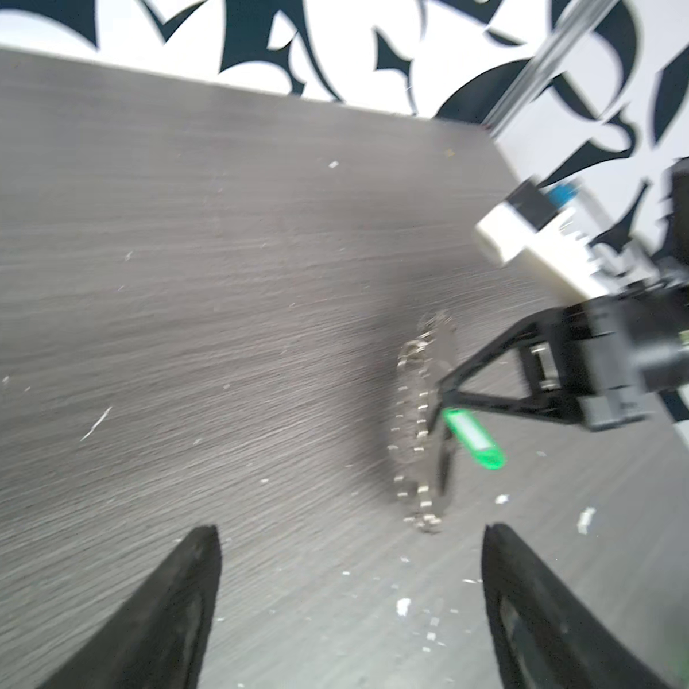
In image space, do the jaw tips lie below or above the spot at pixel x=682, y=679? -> above
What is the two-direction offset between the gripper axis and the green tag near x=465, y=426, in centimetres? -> right by 8.3 / down by 8.5
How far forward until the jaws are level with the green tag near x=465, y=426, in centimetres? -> 14.4
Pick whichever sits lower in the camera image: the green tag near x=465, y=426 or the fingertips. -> the fingertips
